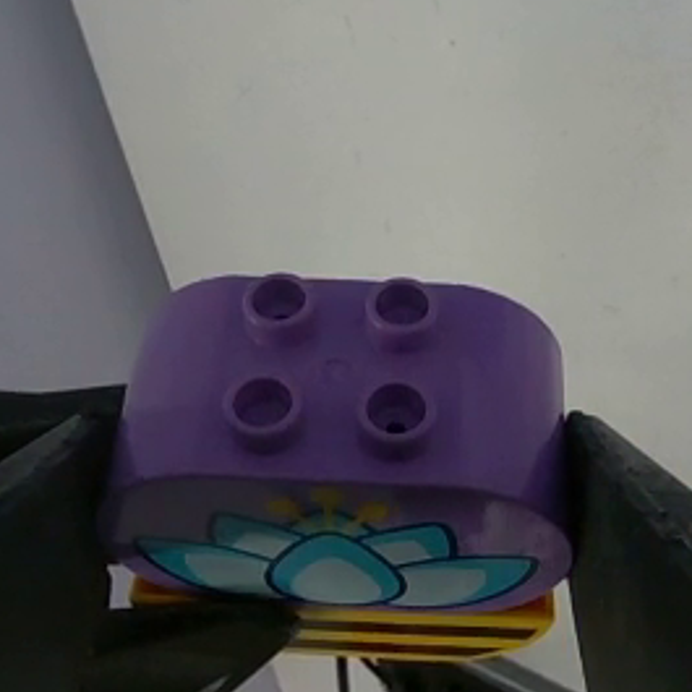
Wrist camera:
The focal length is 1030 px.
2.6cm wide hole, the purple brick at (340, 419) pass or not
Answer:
nope
